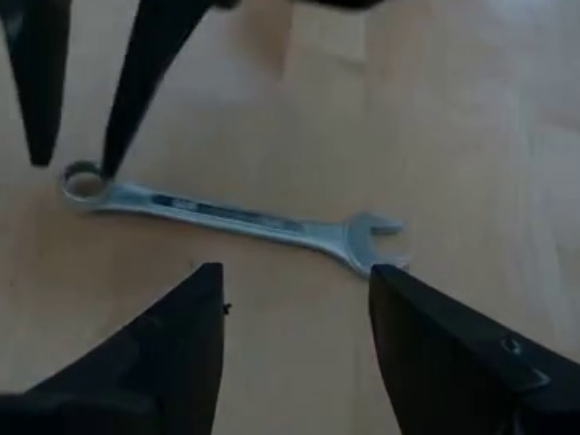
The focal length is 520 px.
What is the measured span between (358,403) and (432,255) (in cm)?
7.2

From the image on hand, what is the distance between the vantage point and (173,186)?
8.52 inches

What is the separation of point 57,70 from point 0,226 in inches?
2.72

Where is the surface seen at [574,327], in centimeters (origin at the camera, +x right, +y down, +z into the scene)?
(10.9, 4.2, 21.4)

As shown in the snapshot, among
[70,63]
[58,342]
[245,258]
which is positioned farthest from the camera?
[70,63]

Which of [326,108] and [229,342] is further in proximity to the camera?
[326,108]

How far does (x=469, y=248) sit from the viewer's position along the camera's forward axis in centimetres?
22.7

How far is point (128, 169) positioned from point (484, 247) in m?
0.153

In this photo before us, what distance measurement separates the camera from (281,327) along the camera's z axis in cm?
19.0

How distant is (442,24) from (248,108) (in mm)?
149

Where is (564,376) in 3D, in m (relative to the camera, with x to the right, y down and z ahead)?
(0.032, 0.019, 0.066)

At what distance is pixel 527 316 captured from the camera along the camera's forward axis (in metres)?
0.212

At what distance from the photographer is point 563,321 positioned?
0.702 ft

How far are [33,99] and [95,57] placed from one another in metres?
0.111

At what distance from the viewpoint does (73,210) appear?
0.658ft

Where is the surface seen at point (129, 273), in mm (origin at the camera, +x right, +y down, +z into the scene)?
(-59, 20, 190)

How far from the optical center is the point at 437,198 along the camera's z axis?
0.240m

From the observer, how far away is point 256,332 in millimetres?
187

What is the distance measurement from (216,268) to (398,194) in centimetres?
14.9

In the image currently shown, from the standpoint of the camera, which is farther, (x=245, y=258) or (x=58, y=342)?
(x=245, y=258)

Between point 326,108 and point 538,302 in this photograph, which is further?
point 326,108

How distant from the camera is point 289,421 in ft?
0.561

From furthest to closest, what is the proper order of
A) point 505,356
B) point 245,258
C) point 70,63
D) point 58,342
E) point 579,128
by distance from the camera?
1. point 579,128
2. point 70,63
3. point 245,258
4. point 58,342
5. point 505,356
